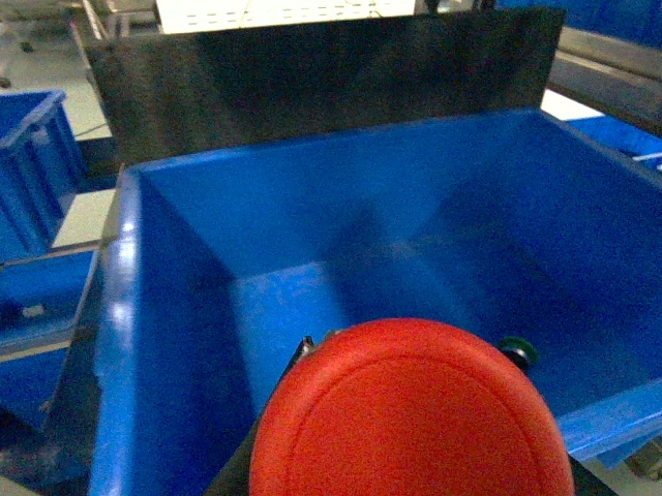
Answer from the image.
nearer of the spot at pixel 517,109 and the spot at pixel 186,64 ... the spot at pixel 186,64
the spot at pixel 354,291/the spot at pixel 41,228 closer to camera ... the spot at pixel 354,291
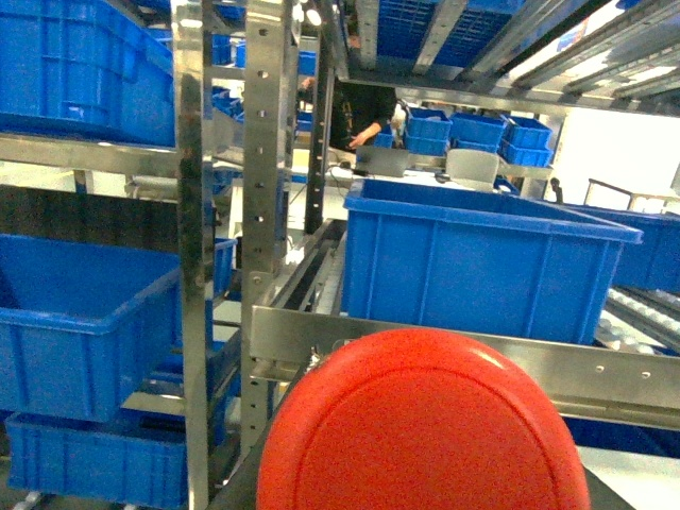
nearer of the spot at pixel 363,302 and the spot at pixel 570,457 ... the spot at pixel 570,457
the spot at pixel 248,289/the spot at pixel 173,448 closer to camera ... the spot at pixel 248,289
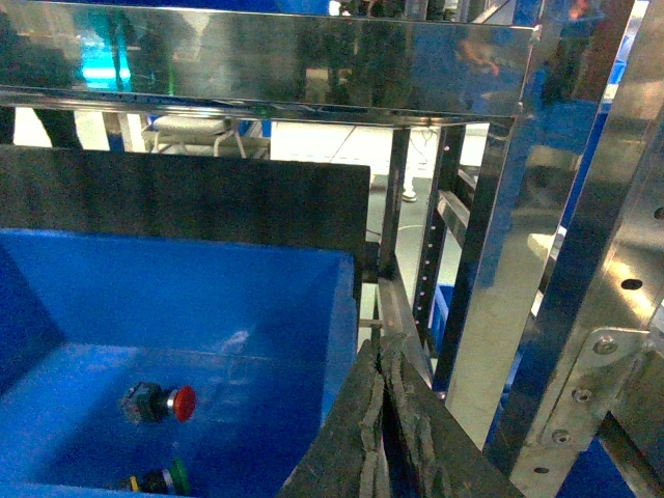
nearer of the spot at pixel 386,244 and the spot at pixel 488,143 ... the spot at pixel 488,143
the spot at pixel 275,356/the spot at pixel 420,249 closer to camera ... the spot at pixel 275,356
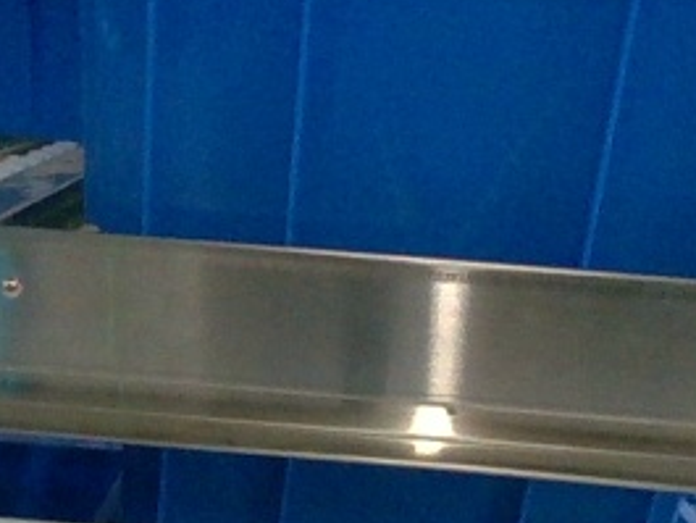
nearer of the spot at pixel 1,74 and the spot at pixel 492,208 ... the spot at pixel 492,208
